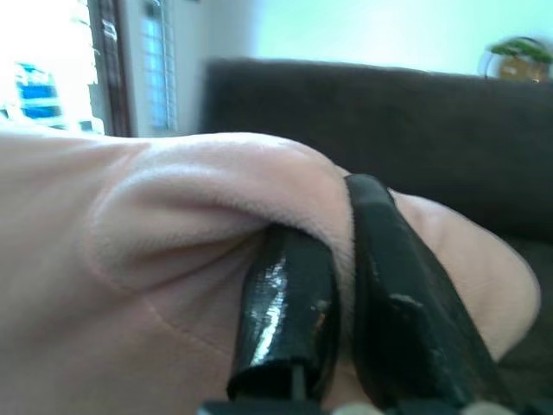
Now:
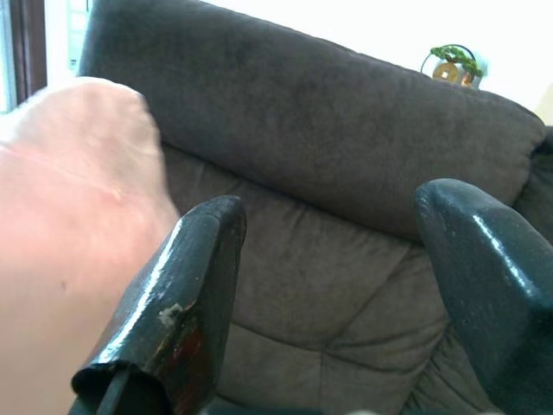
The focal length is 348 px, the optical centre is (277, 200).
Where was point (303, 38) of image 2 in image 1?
[380, 73]
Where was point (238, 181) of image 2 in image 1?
hidden
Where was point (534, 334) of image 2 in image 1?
on the gripper
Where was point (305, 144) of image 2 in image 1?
[396, 160]
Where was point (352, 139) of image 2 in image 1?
[439, 148]
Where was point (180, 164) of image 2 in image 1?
hidden
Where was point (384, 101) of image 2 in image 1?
[462, 111]
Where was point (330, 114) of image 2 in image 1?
[415, 131]
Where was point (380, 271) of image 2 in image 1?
hidden
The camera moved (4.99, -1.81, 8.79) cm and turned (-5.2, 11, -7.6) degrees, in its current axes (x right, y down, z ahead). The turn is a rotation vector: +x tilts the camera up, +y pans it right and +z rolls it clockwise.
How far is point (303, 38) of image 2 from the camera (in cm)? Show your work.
Same point in image 1: (380, 73)
Lens distortion: small
With the camera's turn undone = (380, 73) rotated by (5.2, -11, 7.6) degrees = (331, 53)
Parallax in x = 331 − 303 = 28 px
Pixels from centre = 331 − 277 = 54 px
Depth = (focal length × move right − pixels from centre × move ahead) / parallax = (348 × 4.99 − 54 × 8.79) / 28 = (1736.52 − 474.66) / 28 = 1261.86 / 28 = 45.1 cm
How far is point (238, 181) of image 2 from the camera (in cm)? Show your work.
Same point in image 1: hidden, so can't triangulate
Depth ≈ 49.2 cm
